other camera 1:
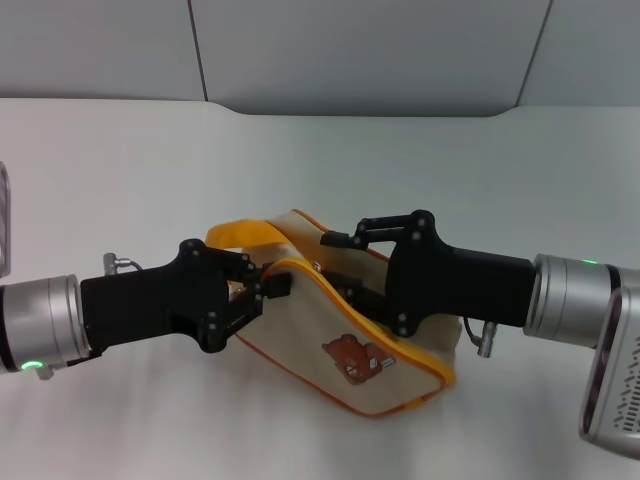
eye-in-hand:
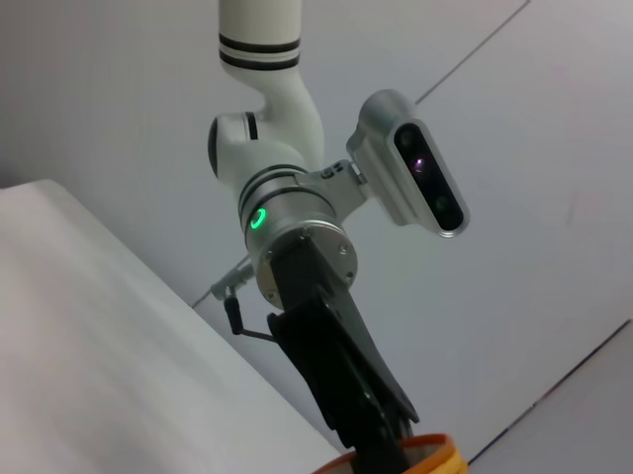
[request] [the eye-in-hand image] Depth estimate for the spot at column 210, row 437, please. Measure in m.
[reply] ~0.590 meters
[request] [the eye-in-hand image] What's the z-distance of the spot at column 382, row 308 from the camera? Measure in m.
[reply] ~0.840 meters
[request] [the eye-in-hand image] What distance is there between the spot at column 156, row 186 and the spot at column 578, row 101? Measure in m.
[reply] ~0.560 meters
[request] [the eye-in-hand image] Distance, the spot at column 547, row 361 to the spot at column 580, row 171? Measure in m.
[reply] ~0.283 meters
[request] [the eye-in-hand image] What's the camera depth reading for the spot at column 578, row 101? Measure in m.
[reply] ~0.789 meters
